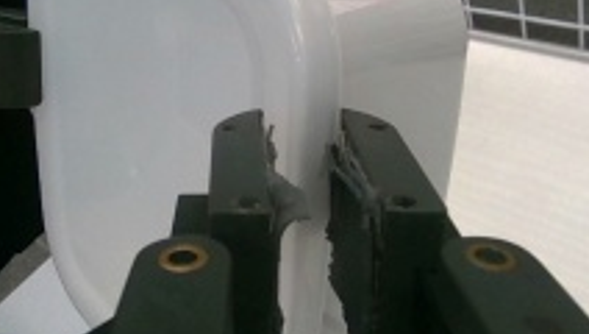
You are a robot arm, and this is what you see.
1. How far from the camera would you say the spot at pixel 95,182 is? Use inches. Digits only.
7.1
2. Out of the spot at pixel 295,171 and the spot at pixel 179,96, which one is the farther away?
spot at pixel 179,96
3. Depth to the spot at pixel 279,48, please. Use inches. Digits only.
4.0
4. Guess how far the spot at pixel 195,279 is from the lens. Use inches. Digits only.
2.6
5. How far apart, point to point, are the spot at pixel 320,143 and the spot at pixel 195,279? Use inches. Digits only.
1.7
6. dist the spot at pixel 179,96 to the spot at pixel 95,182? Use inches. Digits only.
2.0
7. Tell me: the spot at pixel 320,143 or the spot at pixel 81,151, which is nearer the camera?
spot at pixel 320,143
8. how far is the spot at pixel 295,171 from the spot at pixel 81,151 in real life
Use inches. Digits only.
4.0
